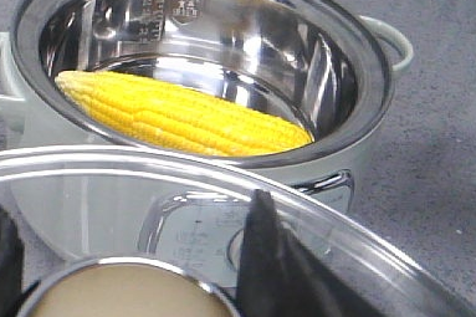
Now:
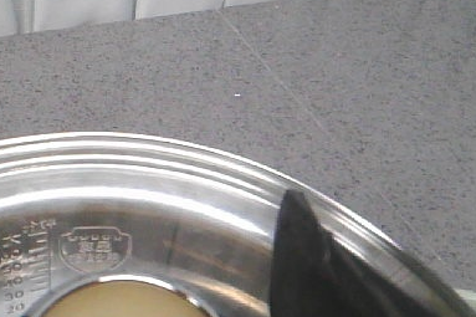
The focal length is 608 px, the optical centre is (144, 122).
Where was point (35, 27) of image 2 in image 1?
out of view
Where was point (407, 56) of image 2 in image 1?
out of view
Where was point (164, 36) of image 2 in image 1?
out of view
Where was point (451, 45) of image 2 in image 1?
out of view
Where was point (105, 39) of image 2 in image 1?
out of view
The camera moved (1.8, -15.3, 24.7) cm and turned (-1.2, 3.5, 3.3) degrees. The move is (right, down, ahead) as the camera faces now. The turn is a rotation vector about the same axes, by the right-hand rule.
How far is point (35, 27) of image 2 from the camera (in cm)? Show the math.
In image 1: out of view, so can't triangulate
Depth: about 52.6 cm
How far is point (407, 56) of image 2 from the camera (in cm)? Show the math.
In image 1: out of view, so can't triangulate
Depth: about 55.8 cm
